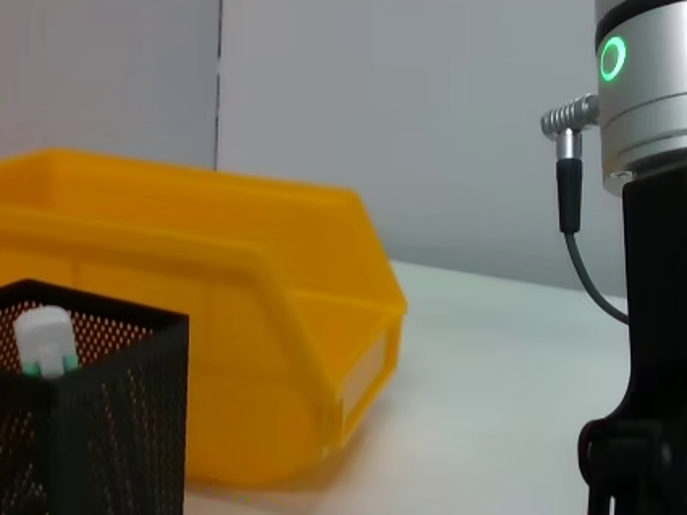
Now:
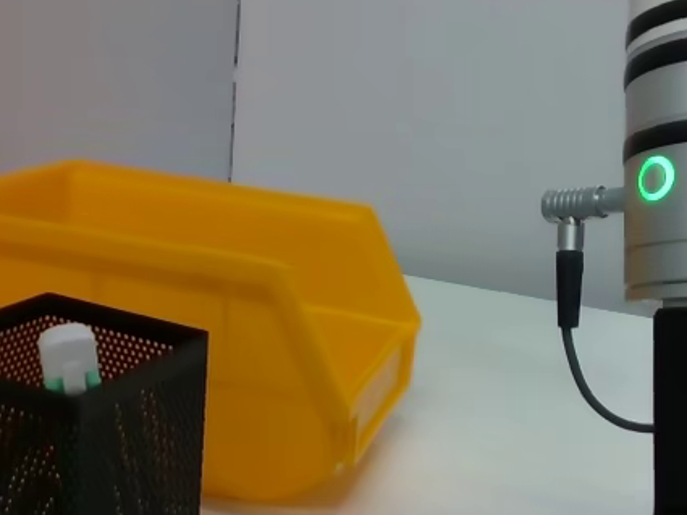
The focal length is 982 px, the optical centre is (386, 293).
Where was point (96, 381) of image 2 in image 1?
[74, 366]
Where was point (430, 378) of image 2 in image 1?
[418, 362]
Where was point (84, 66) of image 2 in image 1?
[66, 54]
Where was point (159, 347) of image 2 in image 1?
[139, 332]
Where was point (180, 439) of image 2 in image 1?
[161, 423]
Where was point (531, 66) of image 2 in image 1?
[516, 50]
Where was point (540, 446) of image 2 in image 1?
[528, 427]
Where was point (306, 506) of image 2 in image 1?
[293, 490]
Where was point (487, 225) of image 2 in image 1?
[475, 209]
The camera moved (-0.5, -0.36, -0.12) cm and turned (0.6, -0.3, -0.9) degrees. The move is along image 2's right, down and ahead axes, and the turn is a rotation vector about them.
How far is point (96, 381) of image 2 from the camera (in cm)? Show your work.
In image 1: (74, 366)
Lens distortion: small
Without the rotation = (74, 366) rotated by (-0.6, 0.3, 0.9) degrees = (78, 371)
Shift in x = 78 − 96 = -18 px
Pixels from centre = 78 − 386 = -308 px
Depth = (focal length × move right − pixels from centre × move ahead) ÷ shift = (982 × (-0.5) − (-308) × (-0.12)) ÷ (-18) = (-491 − 36.96) ÷ (-18) = -527.96 ÷ (-18) = 29.3 cm
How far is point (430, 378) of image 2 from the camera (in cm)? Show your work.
In image 1: (418, 362)
Lens distortion: small
Without the rotation = (418, 362) rotated by (-0.6, 0.3, 0.9) degrees = (422, 373)
Shift in x = 422 − 430 = -8 px, too small to triangulate
Depth ≈ 63.1 cm
